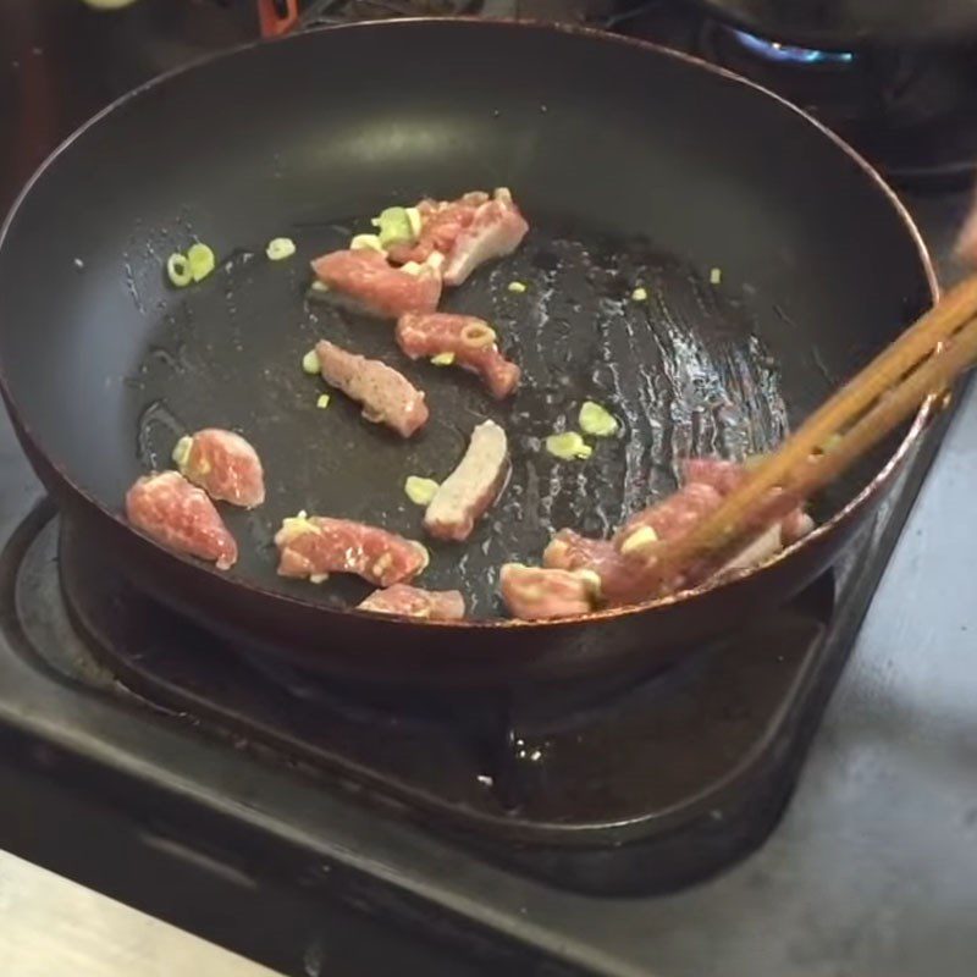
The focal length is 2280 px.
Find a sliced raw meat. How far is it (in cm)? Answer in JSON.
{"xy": [346, 551], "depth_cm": 69.7}
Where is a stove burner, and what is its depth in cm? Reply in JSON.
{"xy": [487, 741], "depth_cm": 66.8}
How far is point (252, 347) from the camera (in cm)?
78.4
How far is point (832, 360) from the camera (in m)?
0.78
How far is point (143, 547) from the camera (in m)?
0.62
